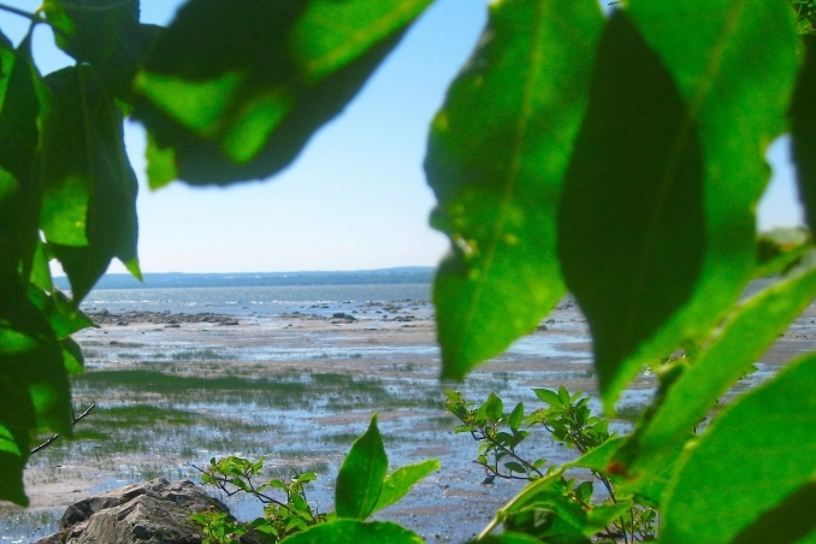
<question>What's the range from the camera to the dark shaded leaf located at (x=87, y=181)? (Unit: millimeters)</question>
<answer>460 millimeters</answer>
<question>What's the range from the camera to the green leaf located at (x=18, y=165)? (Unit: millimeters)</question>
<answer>453 millimeters</answer>
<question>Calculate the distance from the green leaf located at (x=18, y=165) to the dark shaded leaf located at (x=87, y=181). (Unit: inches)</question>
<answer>1.0 inches</answer>
